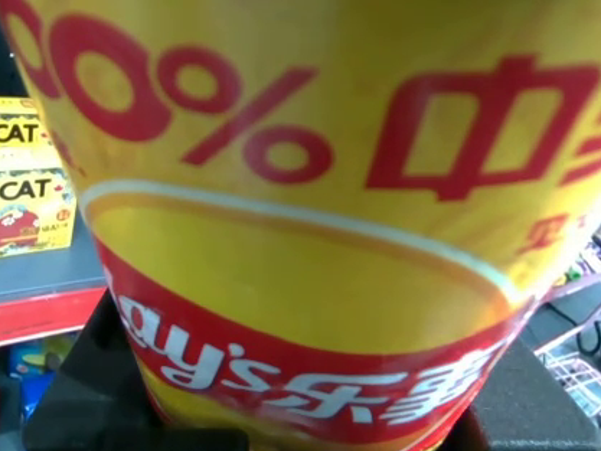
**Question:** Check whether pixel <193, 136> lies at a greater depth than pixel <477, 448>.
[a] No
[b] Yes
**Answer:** a

